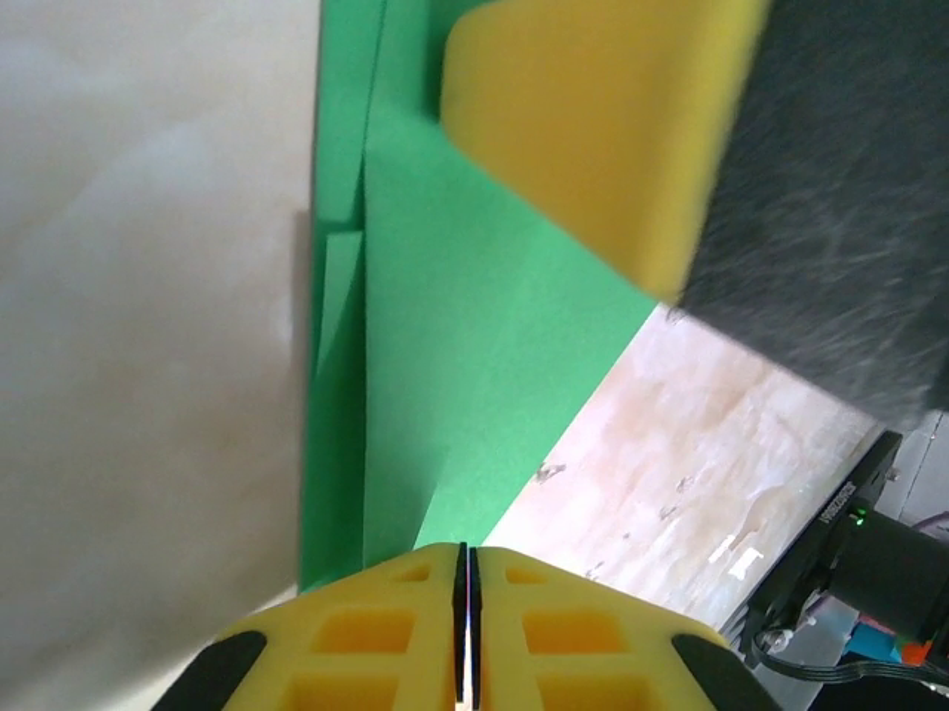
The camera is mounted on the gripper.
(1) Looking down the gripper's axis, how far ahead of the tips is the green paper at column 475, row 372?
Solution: 10 millimeters
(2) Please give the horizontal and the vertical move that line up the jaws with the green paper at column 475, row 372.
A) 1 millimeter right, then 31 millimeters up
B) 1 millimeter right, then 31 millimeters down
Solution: A
